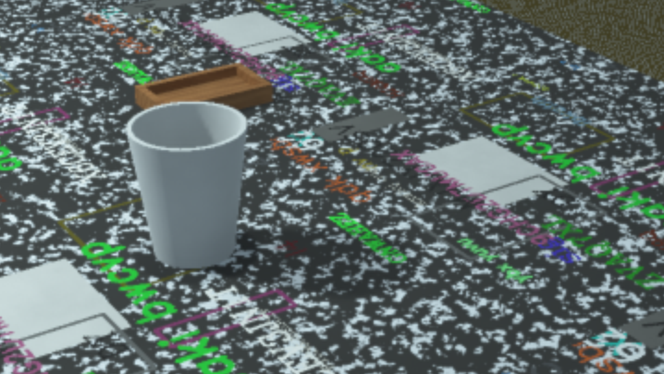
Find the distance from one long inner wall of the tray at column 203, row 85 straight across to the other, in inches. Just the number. 1.6
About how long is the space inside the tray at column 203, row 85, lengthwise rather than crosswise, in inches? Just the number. 3.0
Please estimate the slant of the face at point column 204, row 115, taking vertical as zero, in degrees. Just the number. 8
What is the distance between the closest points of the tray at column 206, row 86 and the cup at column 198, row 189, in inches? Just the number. 6.2
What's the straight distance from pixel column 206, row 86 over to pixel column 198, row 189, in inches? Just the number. 11.0
